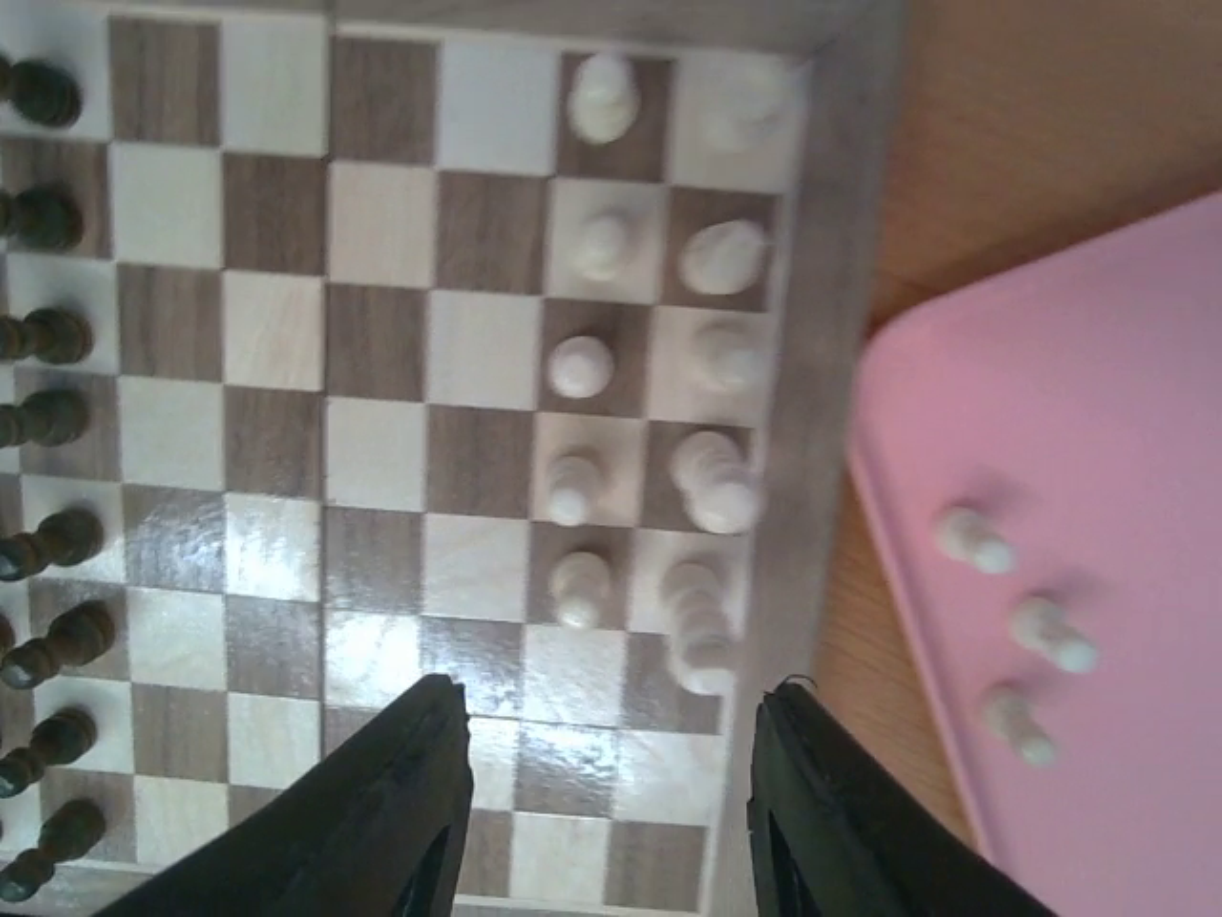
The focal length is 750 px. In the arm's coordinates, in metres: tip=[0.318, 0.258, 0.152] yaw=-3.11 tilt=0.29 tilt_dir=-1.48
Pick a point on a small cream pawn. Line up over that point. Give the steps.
Small cream pawn: pixel (579, 583)
Going straight down, the gripper lands at: (630, 512)
Error right in the image ≈ -0.013 m
Error up in the image ≈ -0.015 m
Image right, in the arm's axes = (cos(yaw), sin(yaw)) = (cos(-3.11), sin(-3.11)) = (-1.000, -0.032)
Image up, in the arm's axes = (-sin(yaw), cos(yaw)) = (0.032, -1.000)
Move = error right × image right + error up × image up = -0.013 × (-1.000, -0.032) + (-0.015) × (0.032, -1.000) = (0.013, 0.015) m
New position = tip + move = (0.318, 0.258) + (0.013, 0.015) = (0.331, 0.273) m
Distance to move = √(0.013² + 0.015²) = 0.01985 m
Lined up before moving (within 0.02 m)? 0.01985 < 0.02, so yes
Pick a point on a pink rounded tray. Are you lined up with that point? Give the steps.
Pink rounded tray: pixel (1045, 396)
Going straight down, the gripper lands at: (630, 512)
Error right in the image ≈ 0.124 m
Error up in the image ≈ 0.031 m
Image right, in the arm's axes = (cos(yaw), sin(yaw)) = (cos(-3.11), sin(-3.11)) = (-1.000, -0.032)
Image up, in the arm's axes = (-sin(yaw), cos(yaw)) = (0.032, -1.000)
Move = error right × image right + error up × image up = 0.124 × (-1.000, -0.032) + 0.031 × (0.032, -1.000) = (-0.123, -0.035) m
New position = tip + move = (0.318, 0.258) + (-0.123, -0.035) = (0.195, 0.223) m
Distance to move = √((-0.123)² + (-0.035)²) = 0.128 m
Lined up (within 0.02 m)? 0.128 ≥ 0.02, so no
